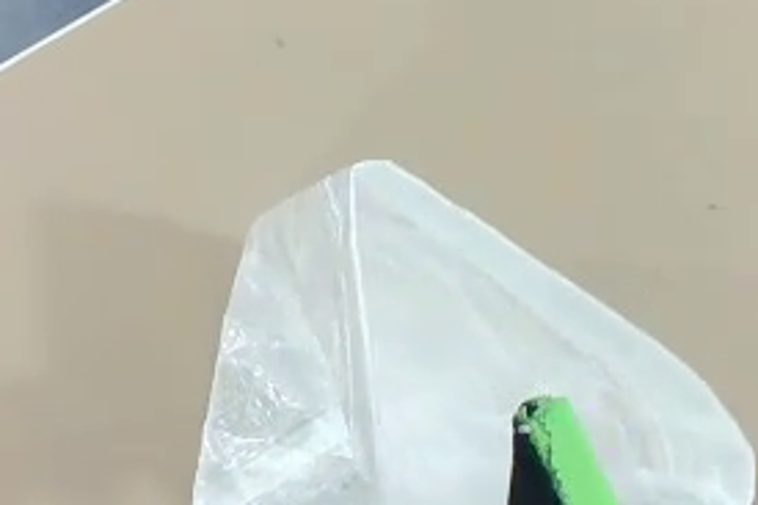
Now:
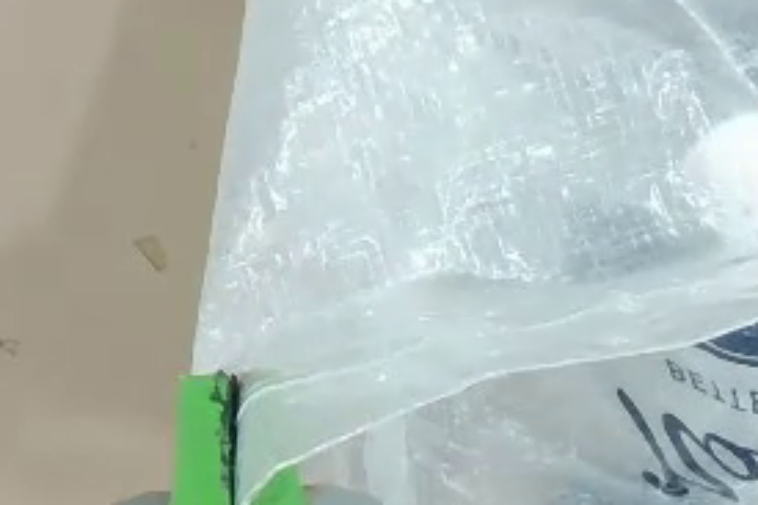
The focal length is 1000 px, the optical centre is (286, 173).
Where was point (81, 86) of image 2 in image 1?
out of view
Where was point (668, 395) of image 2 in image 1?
out of view
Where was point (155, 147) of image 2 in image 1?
out of view
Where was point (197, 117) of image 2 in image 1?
out of view
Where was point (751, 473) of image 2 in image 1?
out of view
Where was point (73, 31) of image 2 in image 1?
out of view
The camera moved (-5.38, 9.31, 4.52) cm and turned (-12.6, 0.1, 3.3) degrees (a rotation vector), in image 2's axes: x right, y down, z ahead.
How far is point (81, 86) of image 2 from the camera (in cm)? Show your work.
In image 1: out of view, so can't triangulate
Depth ≈ 30.9 cm
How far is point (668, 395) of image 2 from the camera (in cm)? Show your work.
In image 1: out of view, so can't triangulate
Depth ≈ 22.2 cm
